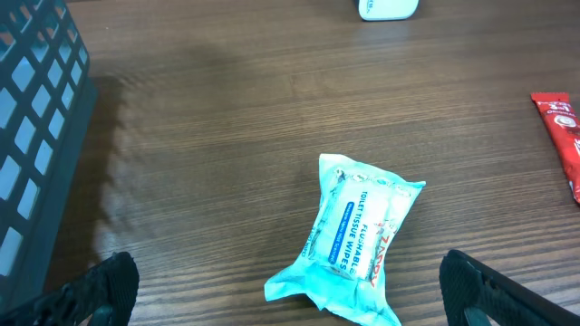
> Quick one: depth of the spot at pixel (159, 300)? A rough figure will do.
20 centimeters
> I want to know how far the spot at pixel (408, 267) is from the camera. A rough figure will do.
21 centimeters
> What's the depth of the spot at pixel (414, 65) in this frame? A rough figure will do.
37 centimeters
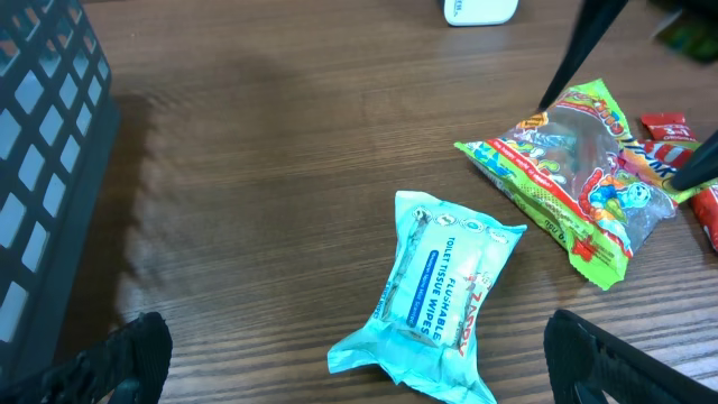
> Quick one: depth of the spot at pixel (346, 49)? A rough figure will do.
41 centimeters
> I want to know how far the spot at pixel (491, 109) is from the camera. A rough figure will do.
34 centimeters
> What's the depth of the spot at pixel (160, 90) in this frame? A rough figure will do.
37 centimeters
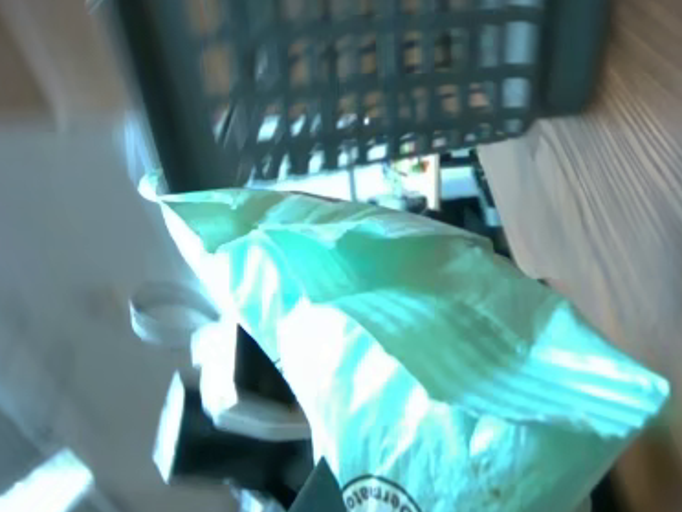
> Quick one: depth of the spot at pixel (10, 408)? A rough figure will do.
387 centimeters
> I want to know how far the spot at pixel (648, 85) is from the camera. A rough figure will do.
29 centimeters
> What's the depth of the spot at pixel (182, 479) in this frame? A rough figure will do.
37 centimeters
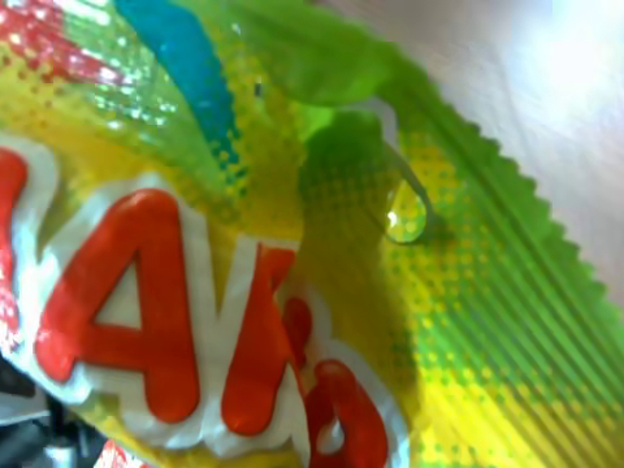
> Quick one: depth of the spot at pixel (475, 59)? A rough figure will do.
24 centimeters
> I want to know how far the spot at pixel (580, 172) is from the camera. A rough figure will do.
20 centimeters
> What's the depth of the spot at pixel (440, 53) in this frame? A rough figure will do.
26 centimeters
